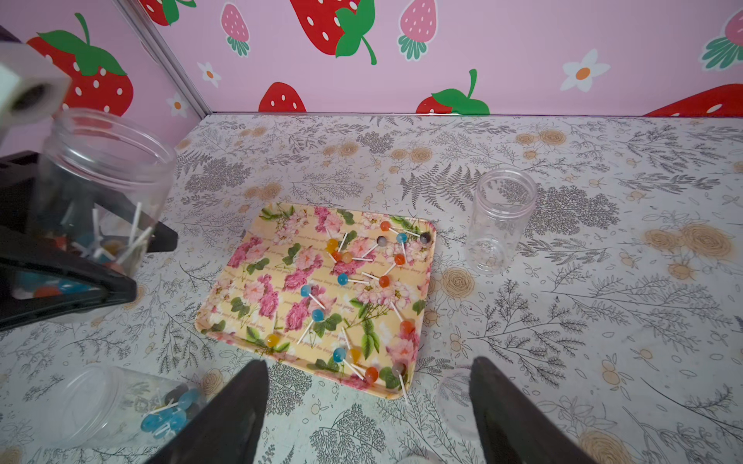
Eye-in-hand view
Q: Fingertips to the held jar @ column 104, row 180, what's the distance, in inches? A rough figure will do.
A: 7 inches
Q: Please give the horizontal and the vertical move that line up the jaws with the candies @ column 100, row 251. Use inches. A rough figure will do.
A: 6 inches to the left, 0 inches up
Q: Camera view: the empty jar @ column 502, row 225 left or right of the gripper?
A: right
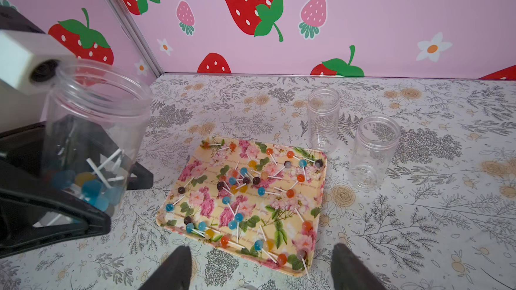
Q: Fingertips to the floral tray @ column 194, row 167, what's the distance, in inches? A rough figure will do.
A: 15 inches
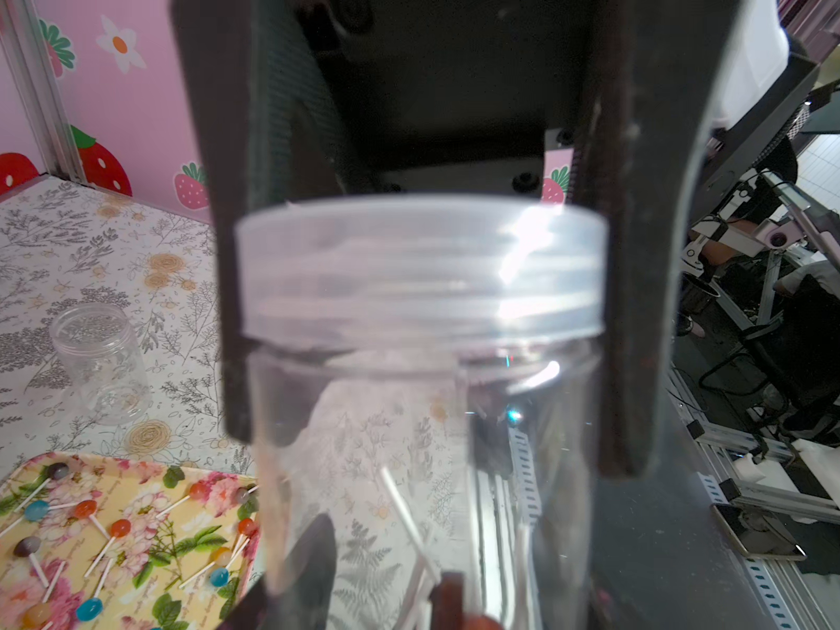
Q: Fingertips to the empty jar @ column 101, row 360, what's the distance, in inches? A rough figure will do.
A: 16 inches
